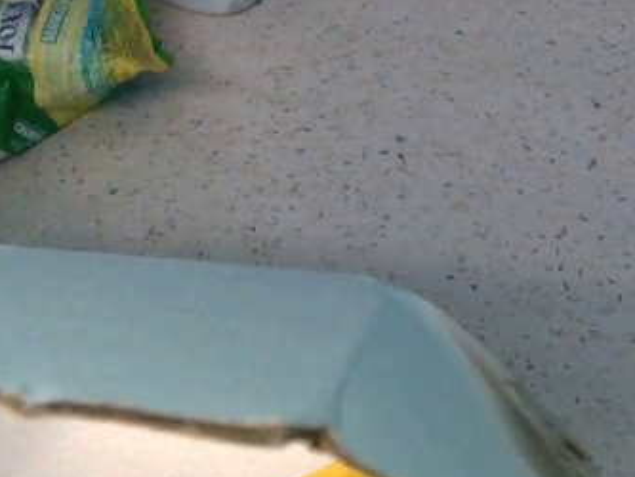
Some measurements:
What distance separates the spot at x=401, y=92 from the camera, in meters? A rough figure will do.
0.30 m

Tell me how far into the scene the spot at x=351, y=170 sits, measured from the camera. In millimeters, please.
278 mm

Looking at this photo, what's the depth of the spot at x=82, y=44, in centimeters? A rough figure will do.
28 cm

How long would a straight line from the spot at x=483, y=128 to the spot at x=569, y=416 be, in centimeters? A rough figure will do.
12 cm

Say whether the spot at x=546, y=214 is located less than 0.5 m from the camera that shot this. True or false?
True

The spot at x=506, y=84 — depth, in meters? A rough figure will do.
0.29 m

